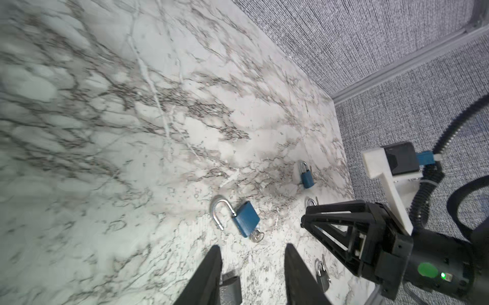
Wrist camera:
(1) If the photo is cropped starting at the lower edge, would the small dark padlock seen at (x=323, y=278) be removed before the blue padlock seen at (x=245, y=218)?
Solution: Yes
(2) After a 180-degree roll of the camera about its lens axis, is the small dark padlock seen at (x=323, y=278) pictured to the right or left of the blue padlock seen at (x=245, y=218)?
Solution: Left
